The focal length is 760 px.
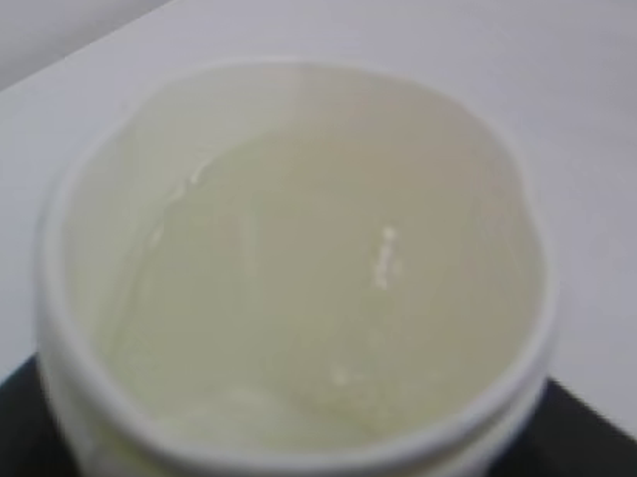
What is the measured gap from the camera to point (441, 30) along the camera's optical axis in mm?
485

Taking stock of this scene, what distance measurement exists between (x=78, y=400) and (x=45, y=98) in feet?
1.055

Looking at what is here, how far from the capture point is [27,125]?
36.2 centimetres

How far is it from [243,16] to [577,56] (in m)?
0.208

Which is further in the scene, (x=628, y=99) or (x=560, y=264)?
(x=628, y=99)

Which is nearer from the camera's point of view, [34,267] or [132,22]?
[34,267]

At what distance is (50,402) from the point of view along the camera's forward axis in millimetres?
90

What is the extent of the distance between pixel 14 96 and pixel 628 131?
1.033 ft

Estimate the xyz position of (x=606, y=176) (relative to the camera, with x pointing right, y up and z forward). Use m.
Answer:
(0.131, 0.029, 0.359)

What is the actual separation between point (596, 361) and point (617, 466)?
19.8 centimetres

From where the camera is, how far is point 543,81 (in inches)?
17.14

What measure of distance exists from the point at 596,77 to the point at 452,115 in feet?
0.363

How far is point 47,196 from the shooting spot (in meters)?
0.318

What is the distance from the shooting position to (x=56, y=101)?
0.384 m

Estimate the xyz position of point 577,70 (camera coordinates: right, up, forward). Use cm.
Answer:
(15.0, 9.8, 44.9)

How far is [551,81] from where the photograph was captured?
436 mm

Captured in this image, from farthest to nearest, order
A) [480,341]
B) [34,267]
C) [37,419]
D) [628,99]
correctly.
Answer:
1. [628,99]
2. [34,267]
3. [480,341]
4. [37,419]

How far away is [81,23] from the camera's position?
0.436 meters

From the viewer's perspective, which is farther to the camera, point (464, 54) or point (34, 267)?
point (464, 54)

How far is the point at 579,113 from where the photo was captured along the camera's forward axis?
15.99 inches

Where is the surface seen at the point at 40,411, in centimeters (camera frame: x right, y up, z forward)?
(-3.2, -2.0, 8.8)

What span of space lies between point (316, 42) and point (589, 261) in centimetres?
22.4

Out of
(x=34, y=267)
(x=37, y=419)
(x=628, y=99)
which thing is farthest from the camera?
(x=628, y=99)
